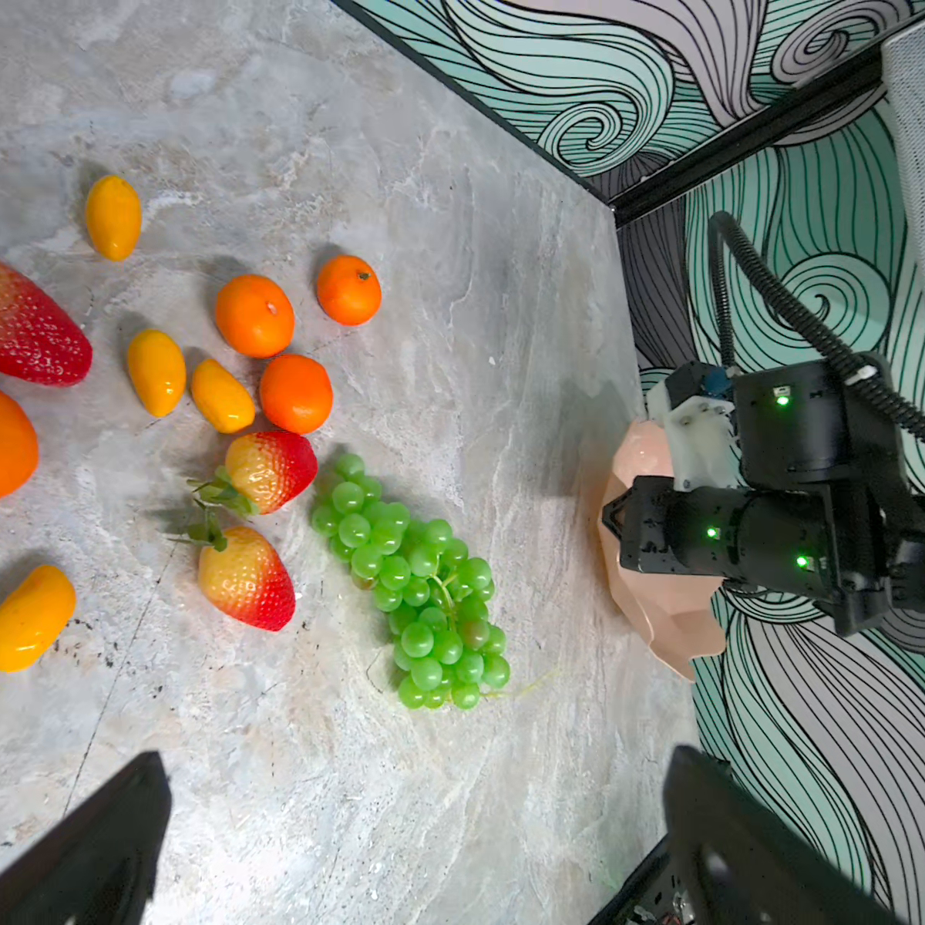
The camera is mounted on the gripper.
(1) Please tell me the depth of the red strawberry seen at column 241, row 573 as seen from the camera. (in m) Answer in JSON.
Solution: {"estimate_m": 0.251}
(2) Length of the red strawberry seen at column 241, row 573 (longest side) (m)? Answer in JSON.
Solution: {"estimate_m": 0.054}
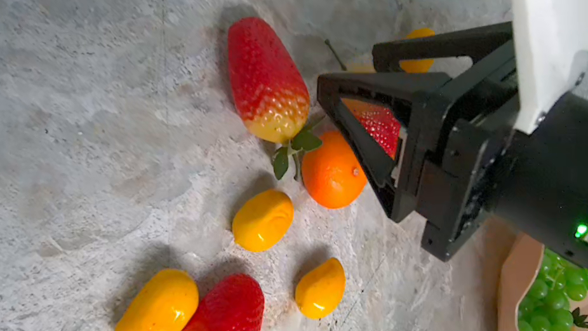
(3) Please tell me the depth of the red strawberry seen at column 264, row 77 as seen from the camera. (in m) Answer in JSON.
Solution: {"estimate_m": 0.209}
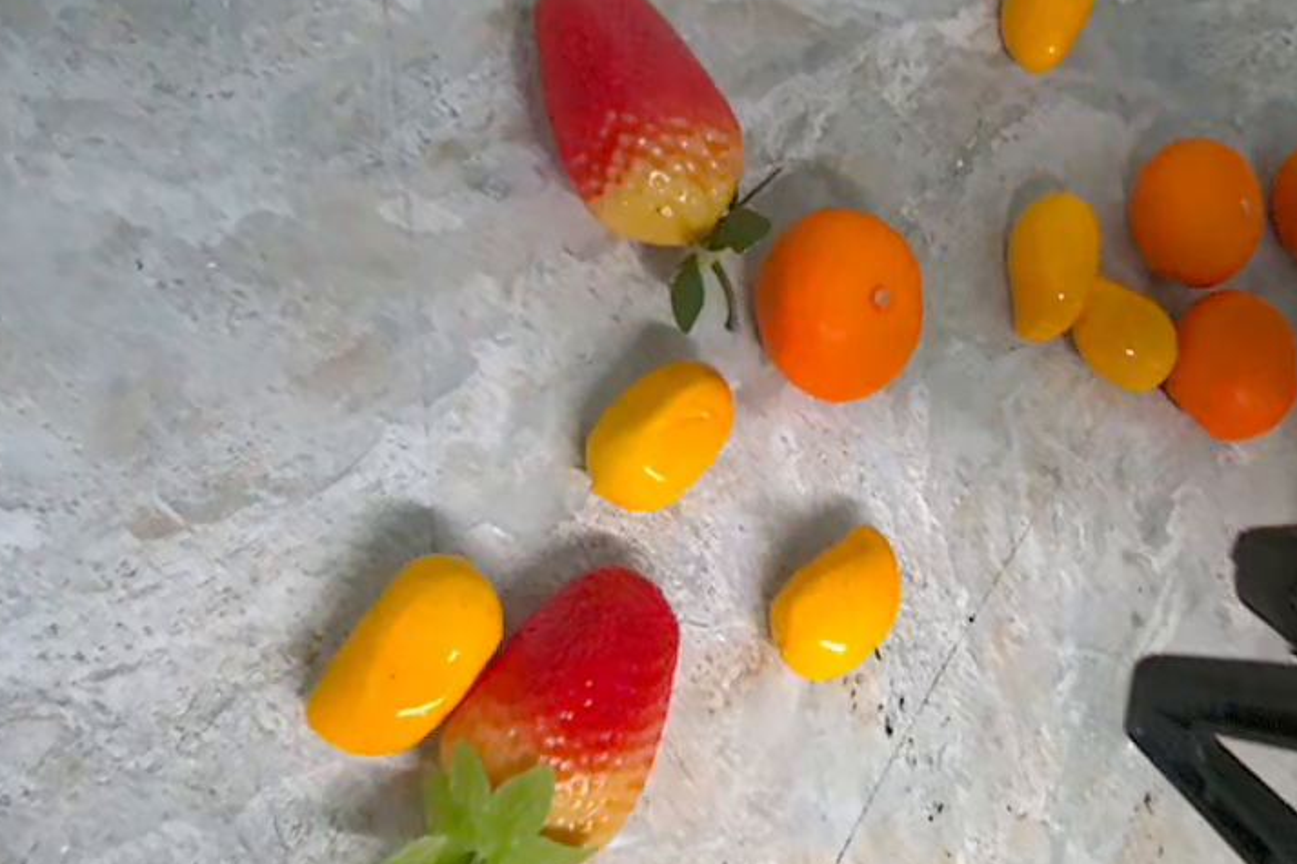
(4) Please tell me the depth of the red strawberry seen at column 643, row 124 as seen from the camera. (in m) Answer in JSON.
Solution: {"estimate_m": 0.257}
